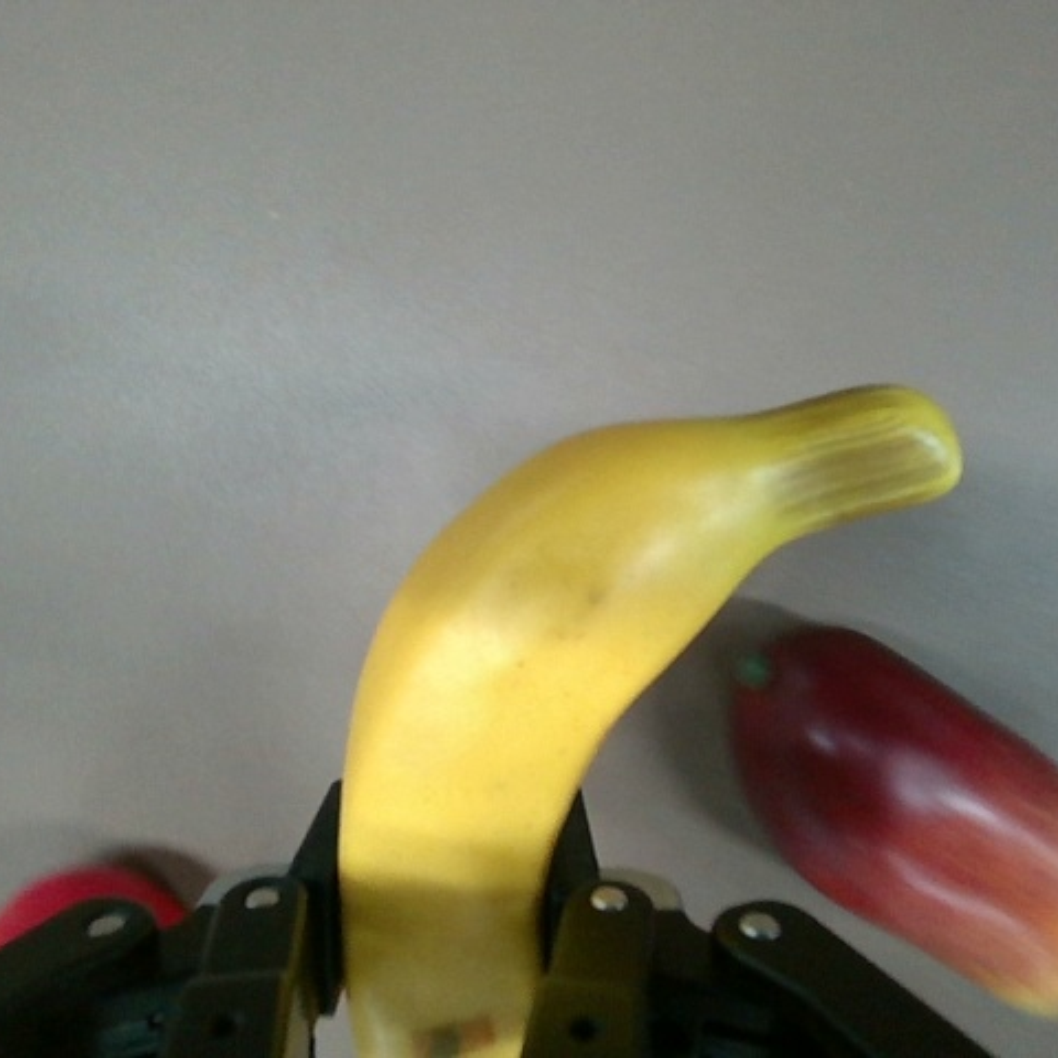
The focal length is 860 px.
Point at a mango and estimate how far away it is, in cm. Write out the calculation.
Pixel: (933, 816)
Edge pixels: (866, 917), (995, 723)
Size in pixels = √((995 − 866)² + (917 − 723)²) = 233 px
Actual size ≈ 5.9 cm
Depth = focal length × actual size / size in pixels = 860 × 5.9 / 233 = 21.8 cm
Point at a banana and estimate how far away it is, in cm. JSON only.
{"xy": [543, 616], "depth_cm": 11.9}
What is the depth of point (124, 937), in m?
0.107
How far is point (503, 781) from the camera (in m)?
0.121
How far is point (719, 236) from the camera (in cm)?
24.5
